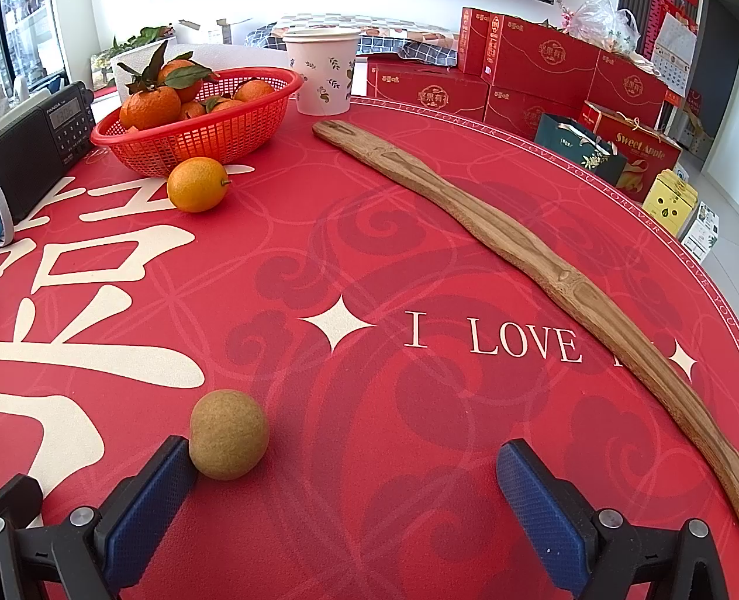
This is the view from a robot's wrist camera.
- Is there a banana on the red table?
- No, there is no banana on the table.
- What distance is point (541, 551) from the camera at? Give it in centimeters. Round it.
- About 7 cm.
- Tell me the distance between the camera and the loose orange near (199, 184). Give it in centimeters. Round it.
- About 18 cm.
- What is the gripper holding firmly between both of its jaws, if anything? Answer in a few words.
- Nothing, the jaws are open
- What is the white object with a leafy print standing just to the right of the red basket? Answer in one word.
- Cup
- How far does the camera sit from the long wooden back scratcher near (546, 277)? Give it in centimeters. Round it.
- About 16 cm.
- What's the depth to the brown longan near (229, 434)? Give it in centimeters. Round it.
- About 9 cm.
